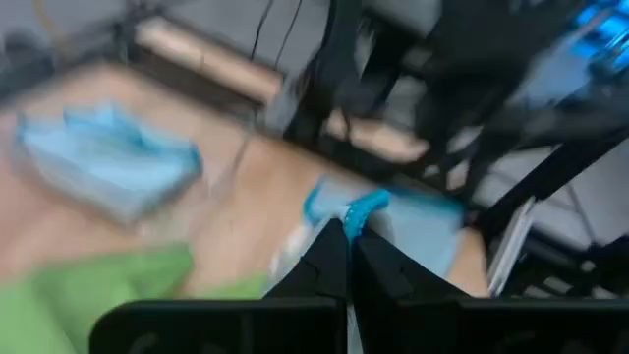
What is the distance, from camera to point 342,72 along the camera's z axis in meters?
0.462

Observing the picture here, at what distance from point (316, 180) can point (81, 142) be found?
1.049 ft

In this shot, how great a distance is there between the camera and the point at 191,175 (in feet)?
1.431

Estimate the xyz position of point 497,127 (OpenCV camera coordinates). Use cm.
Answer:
(12.1, -3.5, 21.1)

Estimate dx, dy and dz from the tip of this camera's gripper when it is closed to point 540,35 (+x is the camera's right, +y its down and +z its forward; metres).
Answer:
(0.104, -0.093, 0.051)

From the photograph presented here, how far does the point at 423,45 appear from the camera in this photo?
82.3 centimetres

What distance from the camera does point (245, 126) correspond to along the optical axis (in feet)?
1.815

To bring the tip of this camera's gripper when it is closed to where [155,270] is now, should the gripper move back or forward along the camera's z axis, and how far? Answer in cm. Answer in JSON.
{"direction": "forward", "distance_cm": 21.2}

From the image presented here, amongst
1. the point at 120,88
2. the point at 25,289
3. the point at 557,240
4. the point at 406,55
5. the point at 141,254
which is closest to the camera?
the point at 25,289

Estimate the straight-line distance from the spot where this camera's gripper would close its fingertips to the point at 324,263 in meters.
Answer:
0.038

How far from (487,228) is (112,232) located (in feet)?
1.847

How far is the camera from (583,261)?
0.580 meters

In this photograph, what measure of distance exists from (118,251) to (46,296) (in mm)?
83

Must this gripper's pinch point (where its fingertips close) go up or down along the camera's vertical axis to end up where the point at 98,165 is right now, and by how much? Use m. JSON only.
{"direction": "up", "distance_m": 0.036}

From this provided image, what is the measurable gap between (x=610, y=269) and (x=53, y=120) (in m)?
0.923

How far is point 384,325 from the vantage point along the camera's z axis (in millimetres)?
65

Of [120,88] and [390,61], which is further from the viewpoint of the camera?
[390,61]

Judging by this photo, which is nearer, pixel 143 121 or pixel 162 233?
pixel 162 233

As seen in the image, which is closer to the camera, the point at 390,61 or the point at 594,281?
the point at 594,281

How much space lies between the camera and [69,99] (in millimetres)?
463

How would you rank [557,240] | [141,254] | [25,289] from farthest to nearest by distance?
[557,240]
[141,254]
[25,289]

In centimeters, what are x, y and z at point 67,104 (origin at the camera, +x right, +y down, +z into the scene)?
(-36.1, -10.9, 45.5)

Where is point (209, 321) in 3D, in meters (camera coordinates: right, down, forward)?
(-0.012, 0.016, 0.036)

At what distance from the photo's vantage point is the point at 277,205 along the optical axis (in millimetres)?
461

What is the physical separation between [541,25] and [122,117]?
17.93 inches

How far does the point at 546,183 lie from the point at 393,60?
53.4 centimetres

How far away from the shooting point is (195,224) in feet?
1.297
